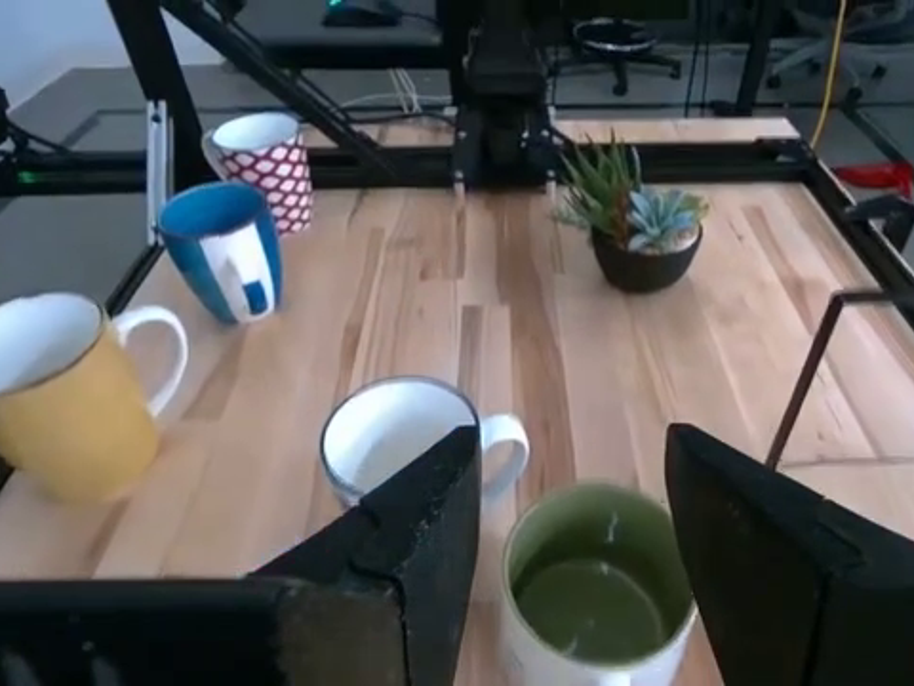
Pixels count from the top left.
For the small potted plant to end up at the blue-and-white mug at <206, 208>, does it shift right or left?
left
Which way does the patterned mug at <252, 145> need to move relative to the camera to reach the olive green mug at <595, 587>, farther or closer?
closer
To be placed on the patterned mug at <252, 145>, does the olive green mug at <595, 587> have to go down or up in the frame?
up
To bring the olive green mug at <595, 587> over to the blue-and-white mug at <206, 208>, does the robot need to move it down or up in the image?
up
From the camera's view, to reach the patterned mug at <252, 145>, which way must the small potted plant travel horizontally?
left
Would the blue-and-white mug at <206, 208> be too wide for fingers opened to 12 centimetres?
no
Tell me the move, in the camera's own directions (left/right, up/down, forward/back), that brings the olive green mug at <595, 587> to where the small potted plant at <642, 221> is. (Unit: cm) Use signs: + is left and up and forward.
-5.9, +25.0, +15.2
